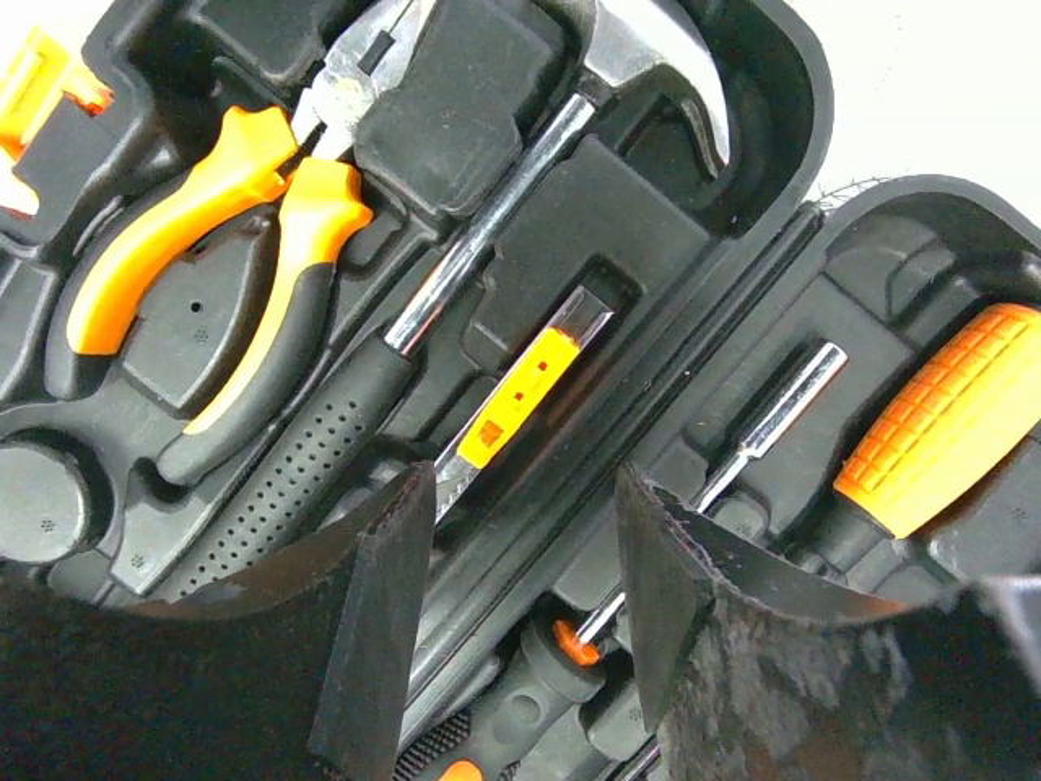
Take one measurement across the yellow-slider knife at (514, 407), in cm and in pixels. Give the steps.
Physical size: about 1.1 cm
Edges: (493, 390), (527, 418)
Apparent size = sqrt((527 - 493)^2 + (418 - 390)^2) = 44 px
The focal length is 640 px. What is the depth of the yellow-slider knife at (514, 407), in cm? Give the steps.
Distance = focal length * physical size / apparent size = 640 * 1.1 / 44 = 16.0 cm
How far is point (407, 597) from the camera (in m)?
0.118
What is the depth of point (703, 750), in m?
0.077
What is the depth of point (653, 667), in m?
0.105
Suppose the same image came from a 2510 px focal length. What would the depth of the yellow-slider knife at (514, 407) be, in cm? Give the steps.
Distance = focal length * physical size / apparent size = 2510 * 1.1 / 44 = 62.8 cm
